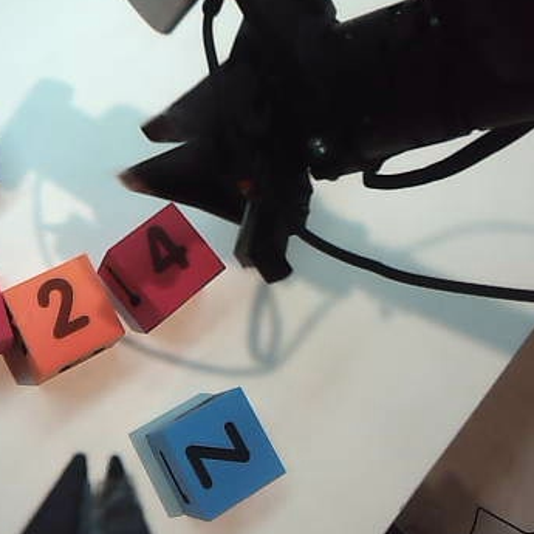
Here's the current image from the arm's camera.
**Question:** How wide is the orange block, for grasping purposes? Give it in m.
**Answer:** 0.05 meters

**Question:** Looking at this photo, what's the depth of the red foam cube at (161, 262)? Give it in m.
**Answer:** 0.40 meters

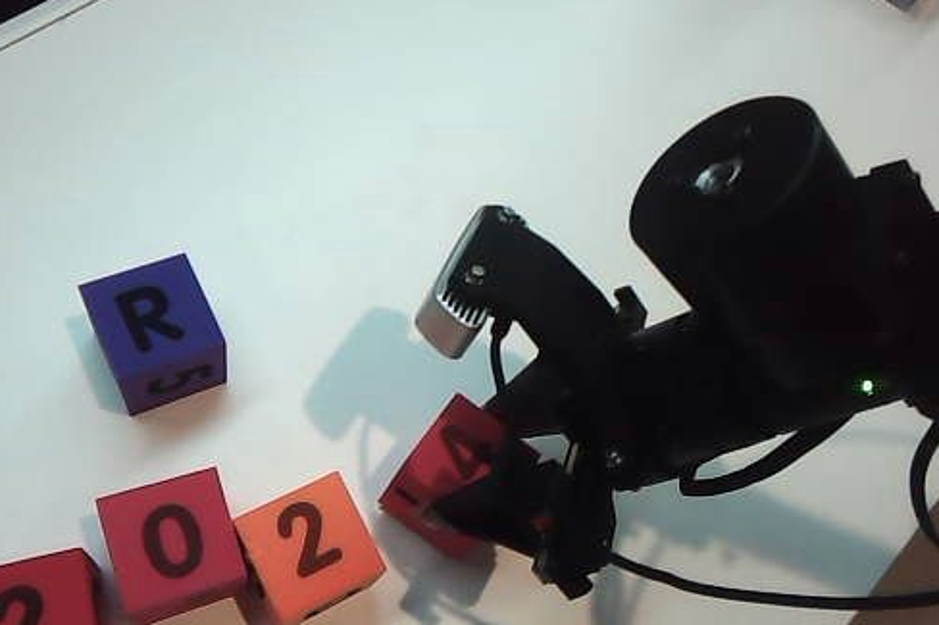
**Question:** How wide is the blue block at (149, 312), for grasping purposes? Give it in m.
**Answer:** 0.05 meters

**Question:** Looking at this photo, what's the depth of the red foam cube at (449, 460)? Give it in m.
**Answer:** 0.40 meters

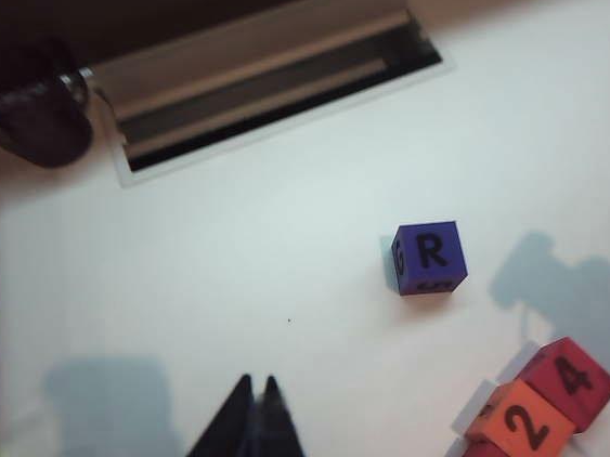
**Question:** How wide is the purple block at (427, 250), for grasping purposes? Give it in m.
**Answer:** 0.06 meters

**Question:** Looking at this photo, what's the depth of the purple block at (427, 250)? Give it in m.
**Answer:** 0.42 meters

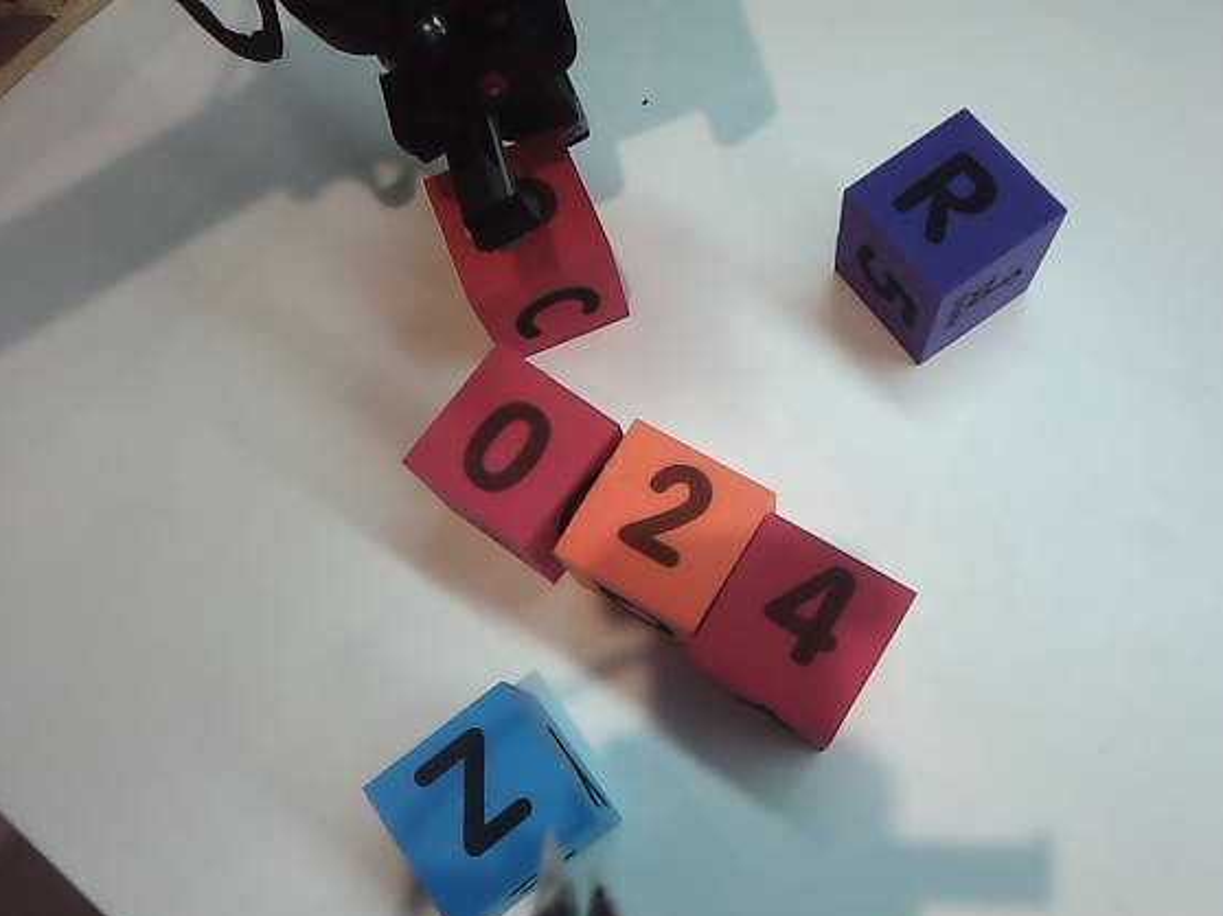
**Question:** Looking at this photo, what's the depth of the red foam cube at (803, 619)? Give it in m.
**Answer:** 0.29 meters

